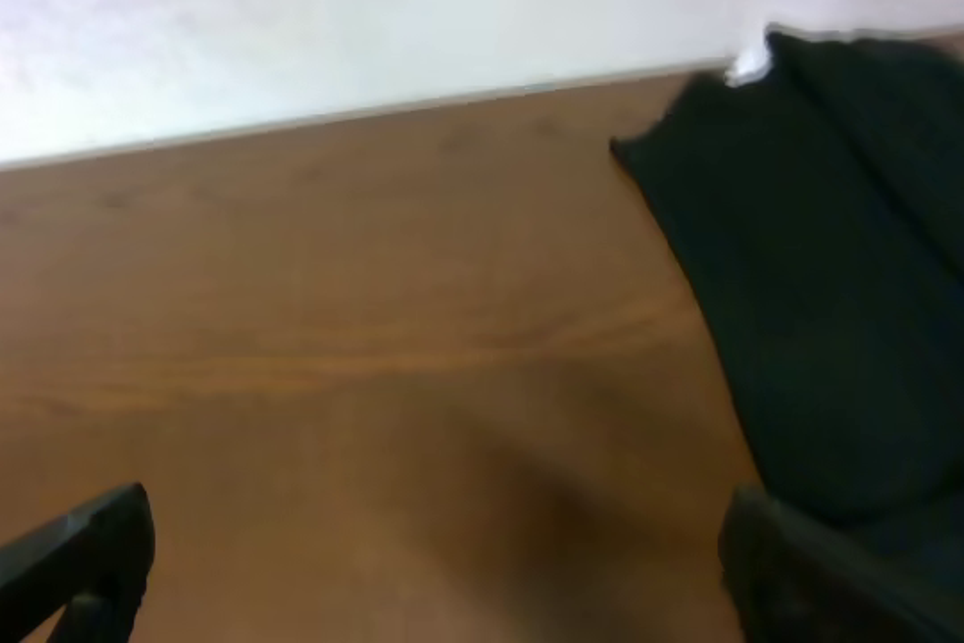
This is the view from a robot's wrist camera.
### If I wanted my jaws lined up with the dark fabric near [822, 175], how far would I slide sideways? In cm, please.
25.8 centimetres right

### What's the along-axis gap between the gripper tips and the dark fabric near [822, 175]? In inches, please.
around 12.6 inches

